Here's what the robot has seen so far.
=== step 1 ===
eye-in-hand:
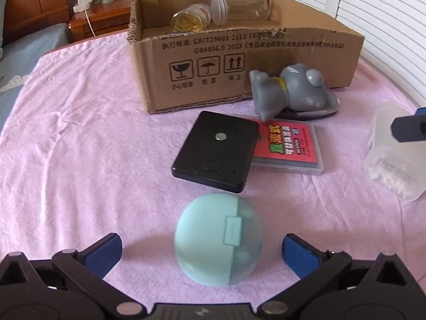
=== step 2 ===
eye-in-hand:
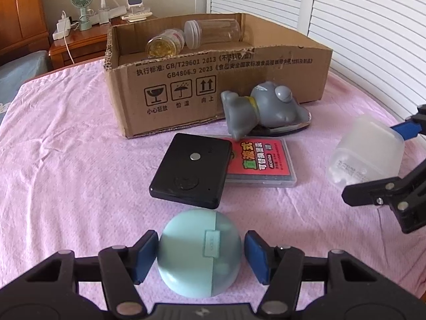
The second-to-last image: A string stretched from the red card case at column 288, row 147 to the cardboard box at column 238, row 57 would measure 9 cm.
